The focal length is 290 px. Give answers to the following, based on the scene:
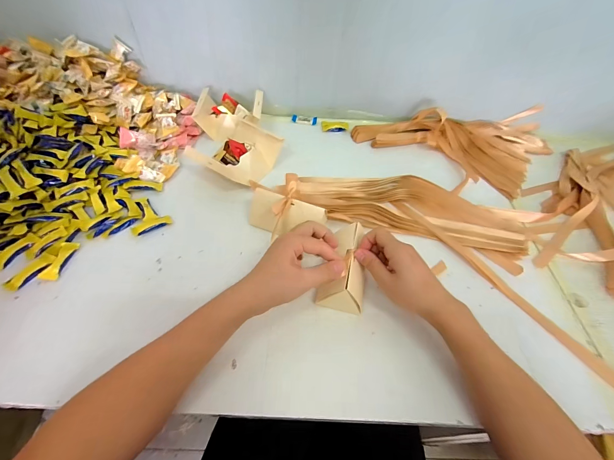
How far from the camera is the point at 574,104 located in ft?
3.227

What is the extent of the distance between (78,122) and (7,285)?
1.169 ft

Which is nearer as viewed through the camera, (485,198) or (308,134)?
(485,198)

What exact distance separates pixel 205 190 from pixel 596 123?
127.8 centimetres

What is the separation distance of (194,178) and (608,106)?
1.299 m

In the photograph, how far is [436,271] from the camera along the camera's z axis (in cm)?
50.5

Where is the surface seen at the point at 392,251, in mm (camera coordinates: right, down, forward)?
(122, 30, 408)

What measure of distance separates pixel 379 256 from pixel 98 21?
31.23 inches

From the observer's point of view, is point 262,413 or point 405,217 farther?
point 405,217

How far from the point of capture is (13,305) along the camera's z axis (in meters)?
0.404

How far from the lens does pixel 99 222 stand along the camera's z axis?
494 mm

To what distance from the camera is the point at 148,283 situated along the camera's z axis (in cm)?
44.6

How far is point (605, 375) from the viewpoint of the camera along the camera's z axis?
1.337 ft

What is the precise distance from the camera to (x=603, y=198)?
62.8cm

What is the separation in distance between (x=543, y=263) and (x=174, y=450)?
3.656 ft

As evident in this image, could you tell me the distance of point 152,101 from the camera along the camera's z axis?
0.663 metres

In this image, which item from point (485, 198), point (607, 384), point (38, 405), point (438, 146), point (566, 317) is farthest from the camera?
point (438, 146)

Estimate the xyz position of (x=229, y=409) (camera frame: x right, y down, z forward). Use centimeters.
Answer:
(-9.5, 22.1, 35.2)

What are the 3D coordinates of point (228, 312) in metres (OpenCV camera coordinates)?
(-0.090, 0.095, 0.329)

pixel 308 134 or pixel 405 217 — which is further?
pixel 308 134

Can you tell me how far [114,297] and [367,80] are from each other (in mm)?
706

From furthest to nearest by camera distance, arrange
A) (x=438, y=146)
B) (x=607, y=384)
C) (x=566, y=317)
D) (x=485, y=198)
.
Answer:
(x=438, y=146)
(x=485, y=198)
(x=566, y=317)
(x=607, y=384)

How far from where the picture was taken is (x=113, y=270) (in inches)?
17.68
